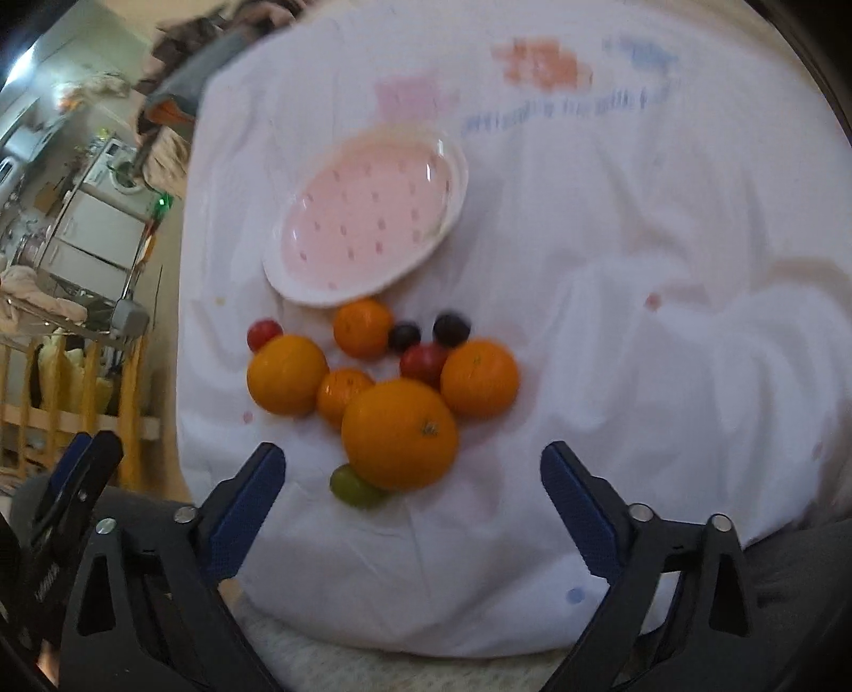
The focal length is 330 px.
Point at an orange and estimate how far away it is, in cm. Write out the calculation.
Pixel: (400, 433)
Endpoints: (347, 454), (452, 416)
Size in the image = √((452 - 347)² + (454 - 416)²) = 112 px
Actual size ≈ 5.7 cm
Depth = focal length · actual size / size in the image = 330 · 5.7 / 112 = 16.8 cm
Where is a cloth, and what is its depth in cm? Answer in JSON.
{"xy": [649, 239], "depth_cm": 17.1}
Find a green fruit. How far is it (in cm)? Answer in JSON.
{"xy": [350, 488], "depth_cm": 17.6}
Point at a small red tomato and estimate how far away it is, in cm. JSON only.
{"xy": [264, 330], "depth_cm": 24.1}
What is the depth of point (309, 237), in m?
0.291
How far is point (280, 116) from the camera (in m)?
0.379
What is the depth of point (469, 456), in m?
0.177
